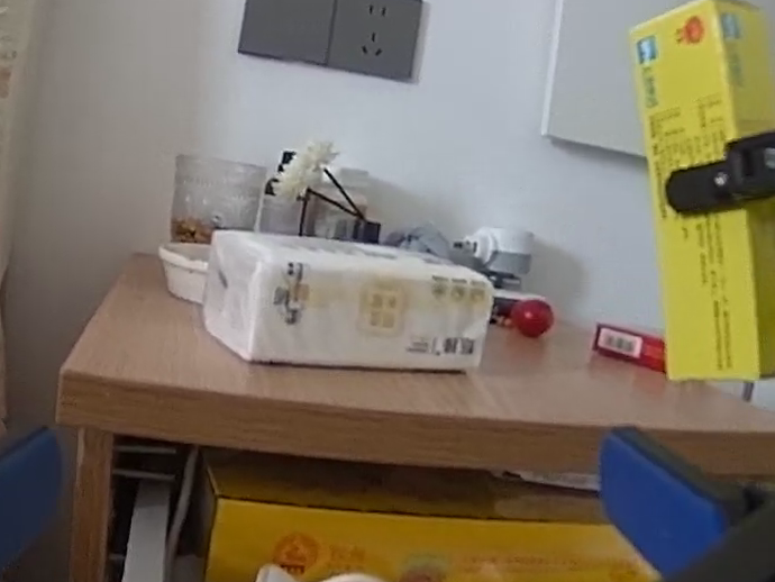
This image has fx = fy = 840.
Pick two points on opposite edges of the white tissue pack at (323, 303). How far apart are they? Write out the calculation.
Physical size ~ 15.6 cm
Opposite edges: (202, 292), (489, 320)
Apparent size = sqrt((489 - 202)**2 + (320 - 292)**2) = 288 px
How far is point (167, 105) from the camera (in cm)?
76.6
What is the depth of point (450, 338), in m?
0.440
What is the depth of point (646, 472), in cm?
11.9
